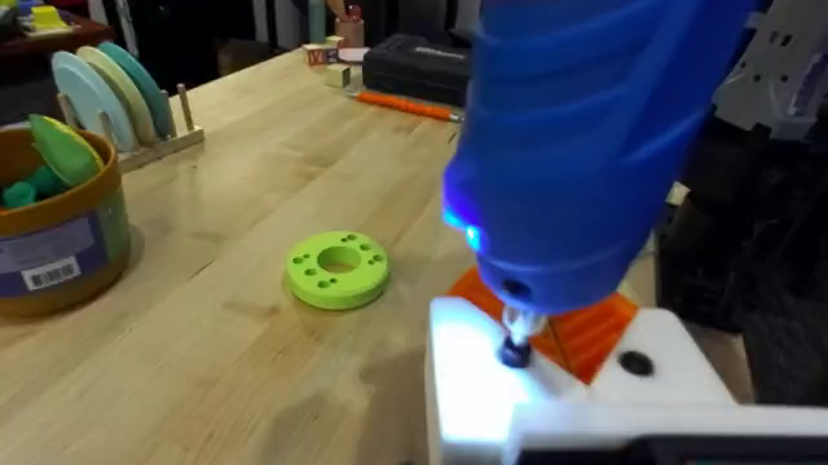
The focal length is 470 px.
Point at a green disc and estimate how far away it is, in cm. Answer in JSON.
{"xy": [338, 260], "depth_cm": 42.6}
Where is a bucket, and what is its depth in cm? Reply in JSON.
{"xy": [65, 234], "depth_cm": 33.1}
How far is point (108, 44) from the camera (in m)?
0.528
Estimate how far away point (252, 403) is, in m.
0.313
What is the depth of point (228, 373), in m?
0.330
